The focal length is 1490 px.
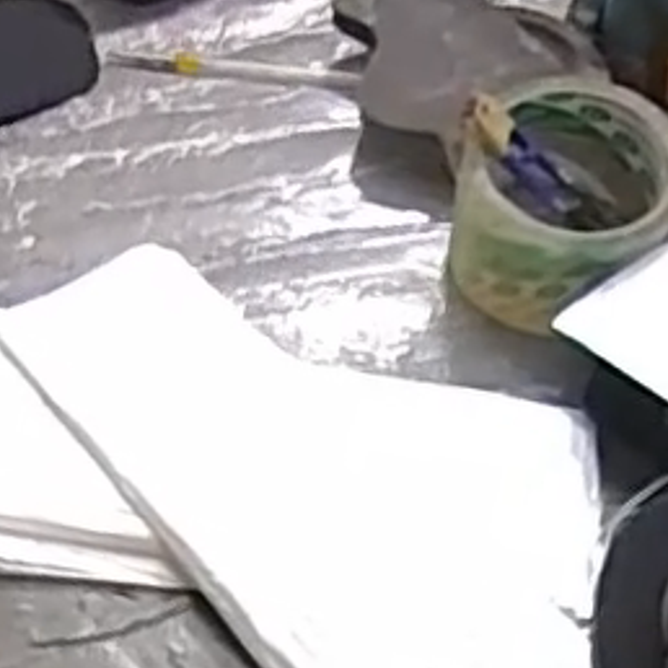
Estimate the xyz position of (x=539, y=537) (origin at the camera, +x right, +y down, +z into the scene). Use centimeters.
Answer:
(7.7, 7.6, 55.9)

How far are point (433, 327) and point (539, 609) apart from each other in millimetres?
138

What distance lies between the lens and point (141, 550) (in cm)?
55.6

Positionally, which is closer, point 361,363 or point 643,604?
point 643,604

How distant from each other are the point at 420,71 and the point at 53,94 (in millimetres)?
173

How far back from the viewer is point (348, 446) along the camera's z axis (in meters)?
0.579

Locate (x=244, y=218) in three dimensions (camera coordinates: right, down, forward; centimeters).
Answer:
(-4.0, -5.2, 66.4)

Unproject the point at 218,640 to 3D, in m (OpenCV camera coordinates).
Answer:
(-0.042, 0.112, 0.543)

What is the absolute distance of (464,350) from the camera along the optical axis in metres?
0.623

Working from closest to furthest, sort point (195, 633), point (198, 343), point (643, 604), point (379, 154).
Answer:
point (643, 604) < point (195, 633) < point (198, 343) < point (379, 154)

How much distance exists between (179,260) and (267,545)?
14.9 cm

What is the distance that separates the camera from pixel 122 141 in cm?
68.3

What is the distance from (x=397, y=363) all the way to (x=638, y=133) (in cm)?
14.0

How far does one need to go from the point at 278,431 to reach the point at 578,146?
189 mm

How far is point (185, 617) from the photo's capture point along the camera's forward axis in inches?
21.57

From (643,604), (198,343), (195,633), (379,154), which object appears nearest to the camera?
(643,604)

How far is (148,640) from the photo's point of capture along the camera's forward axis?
543 millimetres

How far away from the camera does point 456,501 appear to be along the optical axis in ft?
1.849

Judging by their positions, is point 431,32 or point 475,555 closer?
point 475,555

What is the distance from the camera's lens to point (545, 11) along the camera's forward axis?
0.735m

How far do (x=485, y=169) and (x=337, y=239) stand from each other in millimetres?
89

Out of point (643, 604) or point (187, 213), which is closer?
point (643, 604)

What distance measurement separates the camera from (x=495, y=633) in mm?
530
